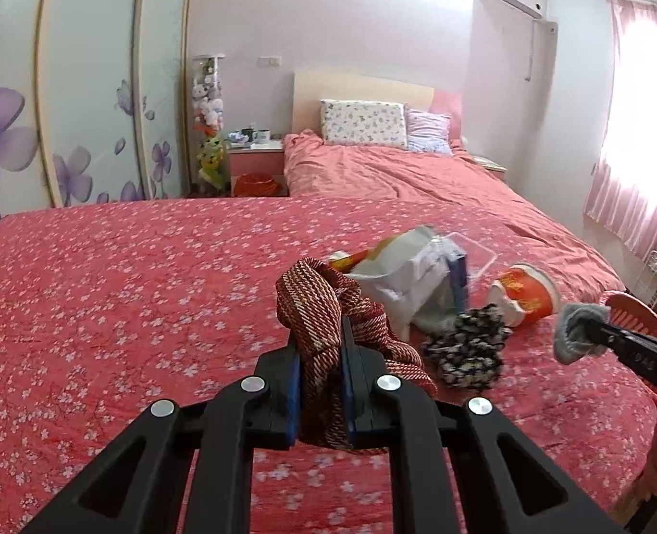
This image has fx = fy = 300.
Q: Camera-to-point at <259, 140> range, in feet? Roughly is fine. Digits only.
A: 7
Q: Please determine whether the point at <314, 72> is closer to the camera than the point at <278, 409>.
A: No
Q: Report the depth value at the point at <362, 24>. I need it in feet. Roughly is fine. Digits only.
A: 6
